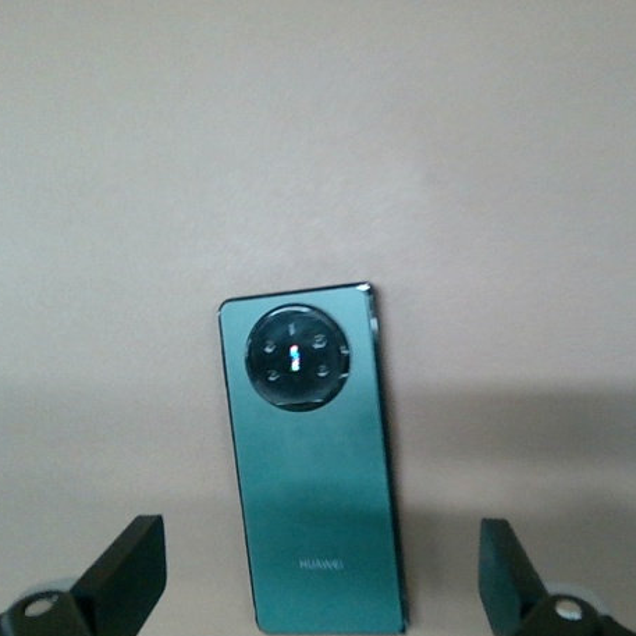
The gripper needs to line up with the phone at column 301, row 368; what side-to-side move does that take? 1.5 cm to the left, more or less.
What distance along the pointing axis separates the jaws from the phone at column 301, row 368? Around 7.4 cm forward.
